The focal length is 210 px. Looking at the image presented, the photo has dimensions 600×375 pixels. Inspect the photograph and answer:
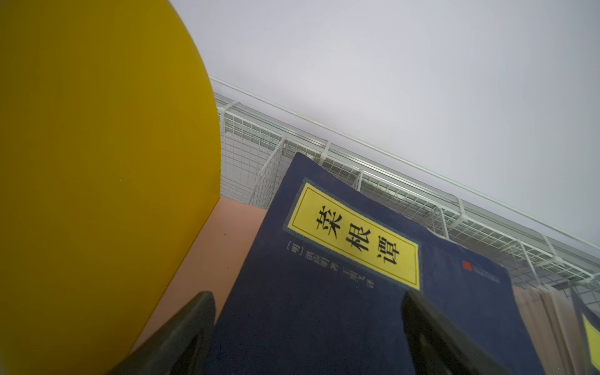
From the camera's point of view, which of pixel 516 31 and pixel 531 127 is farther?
pixel 531 127

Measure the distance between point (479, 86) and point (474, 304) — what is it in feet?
0.66

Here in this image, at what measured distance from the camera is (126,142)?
6.4 centimetres

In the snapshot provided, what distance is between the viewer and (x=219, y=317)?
10.9 cm

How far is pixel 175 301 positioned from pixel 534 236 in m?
0.41

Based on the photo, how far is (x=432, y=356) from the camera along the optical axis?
0.07m

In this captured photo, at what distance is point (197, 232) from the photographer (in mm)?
135

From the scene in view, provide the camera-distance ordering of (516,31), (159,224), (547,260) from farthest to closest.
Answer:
(547,260), (516,31), (159,224)

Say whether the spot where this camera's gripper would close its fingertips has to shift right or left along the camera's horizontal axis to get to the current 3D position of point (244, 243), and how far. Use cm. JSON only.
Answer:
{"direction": "left", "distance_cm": 3.9}

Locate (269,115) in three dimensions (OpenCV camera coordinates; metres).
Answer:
(-0.048, -0.091, 0.295)

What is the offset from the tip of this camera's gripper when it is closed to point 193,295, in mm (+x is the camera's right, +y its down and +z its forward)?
(-59, 5, 20)

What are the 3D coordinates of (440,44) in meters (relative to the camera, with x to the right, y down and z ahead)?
(0.138, -0.133, 0.213)

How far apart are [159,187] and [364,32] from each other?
0.24 meters

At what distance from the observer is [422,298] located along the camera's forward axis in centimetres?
8.5

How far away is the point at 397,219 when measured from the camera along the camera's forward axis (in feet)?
0.61

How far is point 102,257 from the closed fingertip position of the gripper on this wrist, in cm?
7.5

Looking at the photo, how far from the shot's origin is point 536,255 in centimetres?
27.0

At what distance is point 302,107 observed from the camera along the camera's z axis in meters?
0.28

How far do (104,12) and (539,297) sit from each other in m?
0.27

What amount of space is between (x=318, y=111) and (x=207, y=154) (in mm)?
194

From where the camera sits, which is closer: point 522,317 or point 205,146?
point 205,146

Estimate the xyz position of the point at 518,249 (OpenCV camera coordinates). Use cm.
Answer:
(27.2, 7.8, 26.6)

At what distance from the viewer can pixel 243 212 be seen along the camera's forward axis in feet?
0.52

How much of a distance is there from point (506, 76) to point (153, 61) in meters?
0.30

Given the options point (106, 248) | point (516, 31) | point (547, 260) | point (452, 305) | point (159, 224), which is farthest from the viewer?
point (547, 260)

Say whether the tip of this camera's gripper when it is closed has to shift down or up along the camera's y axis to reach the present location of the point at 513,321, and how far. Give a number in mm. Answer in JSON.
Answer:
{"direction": "down", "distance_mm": 43}
